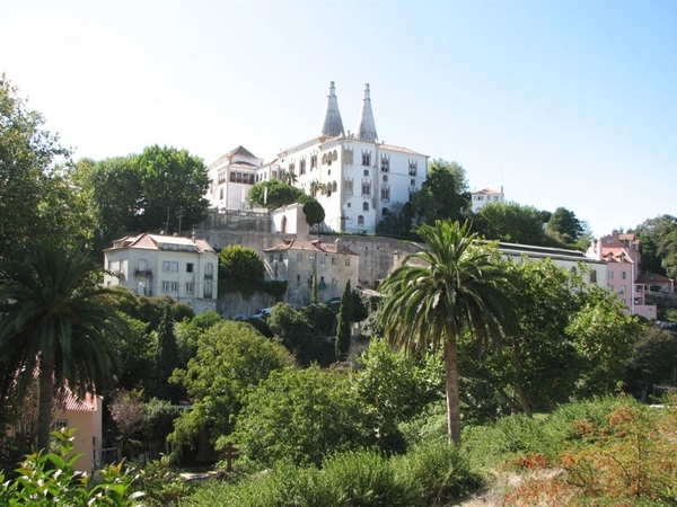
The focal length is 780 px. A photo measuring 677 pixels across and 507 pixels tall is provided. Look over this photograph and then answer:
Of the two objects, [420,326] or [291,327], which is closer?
[420,326]

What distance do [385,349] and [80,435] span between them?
14.2 m

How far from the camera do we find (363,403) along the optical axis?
29.7m

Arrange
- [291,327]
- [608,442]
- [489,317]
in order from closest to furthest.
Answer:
[608,442] < [489,317] < [291,327]

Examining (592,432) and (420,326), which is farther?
(420,326)

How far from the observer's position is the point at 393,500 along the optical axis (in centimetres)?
1723

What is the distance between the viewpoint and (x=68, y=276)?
2380cm

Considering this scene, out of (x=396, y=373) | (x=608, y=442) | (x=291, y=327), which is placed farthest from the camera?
(x=291, y=327)

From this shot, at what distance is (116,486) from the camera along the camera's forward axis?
666 centimetres

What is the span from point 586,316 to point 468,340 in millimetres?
5151

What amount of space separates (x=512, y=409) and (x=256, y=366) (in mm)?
13144

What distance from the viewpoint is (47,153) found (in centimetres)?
2977

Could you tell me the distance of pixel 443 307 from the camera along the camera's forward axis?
78.7 ft

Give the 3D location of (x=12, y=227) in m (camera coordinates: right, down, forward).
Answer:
(-11.45, -0.93, 27.33)

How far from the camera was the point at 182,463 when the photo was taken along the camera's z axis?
134 feet

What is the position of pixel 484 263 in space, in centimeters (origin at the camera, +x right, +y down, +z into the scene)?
(478, 31, 2541)

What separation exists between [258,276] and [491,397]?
44197 mm

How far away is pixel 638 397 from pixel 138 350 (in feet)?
134

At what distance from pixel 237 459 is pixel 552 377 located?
13062 millimetres

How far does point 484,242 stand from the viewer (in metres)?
37.2

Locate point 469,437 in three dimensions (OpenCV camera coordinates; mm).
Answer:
(4366, 6127, 25812)

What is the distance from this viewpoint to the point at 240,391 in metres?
35.8

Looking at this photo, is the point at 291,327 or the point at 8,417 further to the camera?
the point at 291,327
